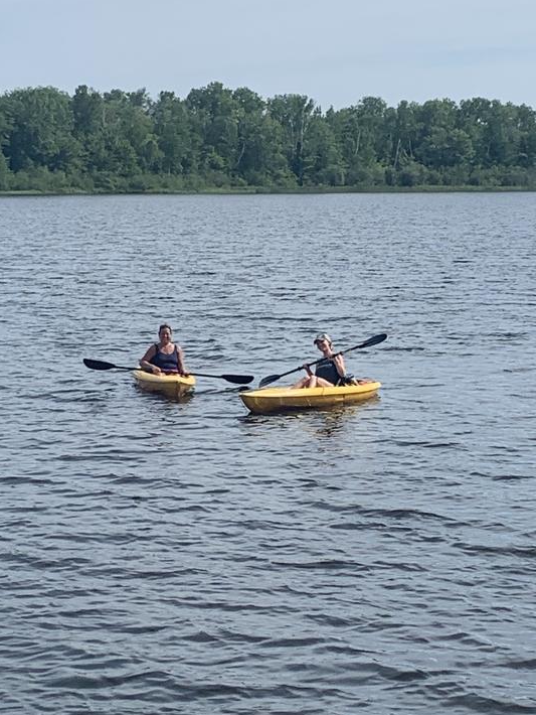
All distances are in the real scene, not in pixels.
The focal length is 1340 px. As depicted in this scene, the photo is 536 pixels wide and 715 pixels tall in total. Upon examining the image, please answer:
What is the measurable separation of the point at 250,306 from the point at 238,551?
27240mm

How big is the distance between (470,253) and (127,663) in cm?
5817

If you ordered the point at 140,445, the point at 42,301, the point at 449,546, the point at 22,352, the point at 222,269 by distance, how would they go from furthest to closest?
the point at 222,269 → the point at 42,301 → the point at 22,352 → the point at 140,445 → the point at 449,546

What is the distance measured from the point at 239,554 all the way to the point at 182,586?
1246 mm

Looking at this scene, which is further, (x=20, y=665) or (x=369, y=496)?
(x=369, y=496)

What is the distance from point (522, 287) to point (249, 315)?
13.9 m

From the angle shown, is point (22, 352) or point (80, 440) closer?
point (80, 440)

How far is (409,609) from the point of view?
14.1m

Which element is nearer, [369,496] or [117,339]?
[369,496]

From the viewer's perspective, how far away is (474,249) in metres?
72.7

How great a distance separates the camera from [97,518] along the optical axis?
17374mm

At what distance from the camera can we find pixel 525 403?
25.0m

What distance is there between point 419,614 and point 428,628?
356 millimetres

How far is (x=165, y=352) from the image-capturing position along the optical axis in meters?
26.3

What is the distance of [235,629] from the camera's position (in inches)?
538

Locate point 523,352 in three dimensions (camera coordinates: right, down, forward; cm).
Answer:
(602, -11, 3169)

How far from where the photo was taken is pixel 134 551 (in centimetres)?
1597

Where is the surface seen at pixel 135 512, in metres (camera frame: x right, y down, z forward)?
(-1.74, 2.03, 17.66)

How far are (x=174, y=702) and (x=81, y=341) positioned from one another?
75.4 ft

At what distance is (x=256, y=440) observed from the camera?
71.9 ft

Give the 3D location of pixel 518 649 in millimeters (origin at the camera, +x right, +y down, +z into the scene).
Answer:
(2457, 2856, 13184)

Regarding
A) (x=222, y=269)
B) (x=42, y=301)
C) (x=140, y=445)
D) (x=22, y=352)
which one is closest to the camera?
(x=140, y=445)

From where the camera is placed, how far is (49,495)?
18406 millimetres
